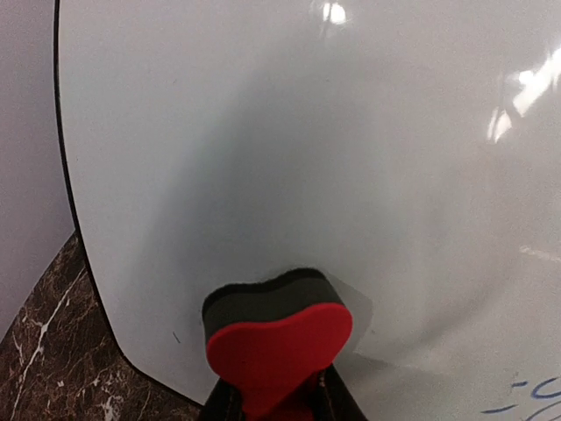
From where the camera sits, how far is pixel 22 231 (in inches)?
12.31

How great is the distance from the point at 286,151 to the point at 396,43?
45mm

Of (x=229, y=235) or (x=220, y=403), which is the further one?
(x=229, y=235)

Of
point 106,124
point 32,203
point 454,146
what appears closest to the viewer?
point 454,146

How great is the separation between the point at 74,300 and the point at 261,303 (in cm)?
30.7

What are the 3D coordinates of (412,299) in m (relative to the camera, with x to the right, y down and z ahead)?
(0.044, 0.028, 0.086)

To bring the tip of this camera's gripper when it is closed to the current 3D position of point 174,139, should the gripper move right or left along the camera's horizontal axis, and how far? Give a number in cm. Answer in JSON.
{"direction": "left", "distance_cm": 3.8}

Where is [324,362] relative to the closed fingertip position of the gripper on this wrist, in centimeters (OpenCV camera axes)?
(1.2, -1.2, -1.6)

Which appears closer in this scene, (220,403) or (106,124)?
(220,403)

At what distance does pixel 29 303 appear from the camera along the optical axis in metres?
0.308

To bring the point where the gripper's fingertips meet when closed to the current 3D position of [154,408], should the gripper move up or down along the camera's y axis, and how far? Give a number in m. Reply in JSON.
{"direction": "down", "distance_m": 0.098}

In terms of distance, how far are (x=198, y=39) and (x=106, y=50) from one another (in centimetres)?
5.5

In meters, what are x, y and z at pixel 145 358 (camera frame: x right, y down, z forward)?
(-0.088, 0.100, 0.177)

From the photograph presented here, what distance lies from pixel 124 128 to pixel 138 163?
0.017 meters

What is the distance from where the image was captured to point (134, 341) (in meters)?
0.174

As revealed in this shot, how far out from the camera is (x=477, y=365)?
0.270ft

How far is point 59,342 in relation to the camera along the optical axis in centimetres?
25.3

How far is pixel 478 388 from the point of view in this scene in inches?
3.33

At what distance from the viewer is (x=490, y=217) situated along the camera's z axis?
0.231ft

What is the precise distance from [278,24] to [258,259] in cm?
7.6

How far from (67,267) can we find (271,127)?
355 mm

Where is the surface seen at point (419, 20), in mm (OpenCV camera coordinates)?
(39, -51, 62)

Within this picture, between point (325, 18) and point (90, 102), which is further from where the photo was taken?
point (90, 102)

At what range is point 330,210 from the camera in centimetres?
8.9

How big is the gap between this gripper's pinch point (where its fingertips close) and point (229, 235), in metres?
0.051

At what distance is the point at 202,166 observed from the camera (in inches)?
4.02

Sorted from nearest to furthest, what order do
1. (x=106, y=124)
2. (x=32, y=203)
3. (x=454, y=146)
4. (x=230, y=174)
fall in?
(x=454, y=146) → (x=230, y=174) → (x=106, y=124) → (x=32, y=203)
